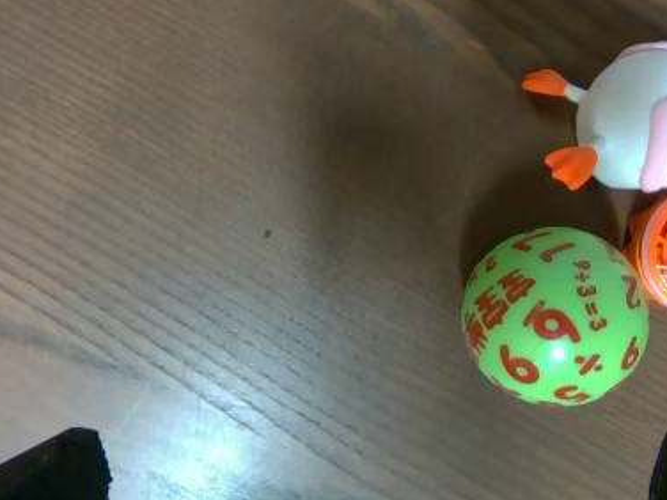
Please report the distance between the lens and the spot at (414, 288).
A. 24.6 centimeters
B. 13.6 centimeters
A. 24.6 centimeters
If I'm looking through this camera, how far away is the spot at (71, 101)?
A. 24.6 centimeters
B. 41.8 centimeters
A. 24.6 centimeters
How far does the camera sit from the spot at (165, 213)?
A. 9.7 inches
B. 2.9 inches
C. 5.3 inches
A. 9.7 inches
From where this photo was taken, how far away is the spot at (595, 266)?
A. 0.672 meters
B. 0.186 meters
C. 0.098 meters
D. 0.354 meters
B. 0.186 meters
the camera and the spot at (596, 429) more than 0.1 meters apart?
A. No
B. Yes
B. Yes
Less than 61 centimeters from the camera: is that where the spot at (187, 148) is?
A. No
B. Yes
B. Yes
